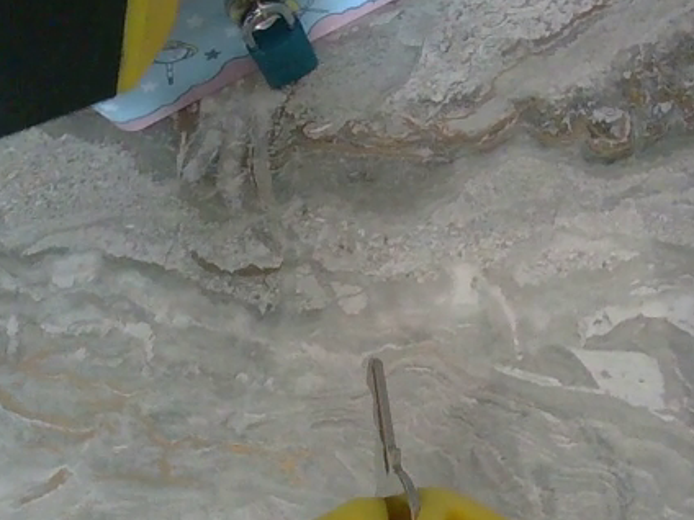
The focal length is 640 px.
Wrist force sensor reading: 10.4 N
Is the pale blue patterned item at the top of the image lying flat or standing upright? It is lying flat on the surface.
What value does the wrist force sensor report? The wrist force sensor reports 10.4 N.
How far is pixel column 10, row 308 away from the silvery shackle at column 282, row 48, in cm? 16.5
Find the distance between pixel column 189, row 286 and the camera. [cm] 27.7
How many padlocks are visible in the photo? There is one padlock visible.
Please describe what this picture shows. The picture shows a grey, marble-patterned surface with a thin metallic object near yellow gripper parts at the bottom, and a teal padlock beside a pale blue, pink-edged patterned item at the top.
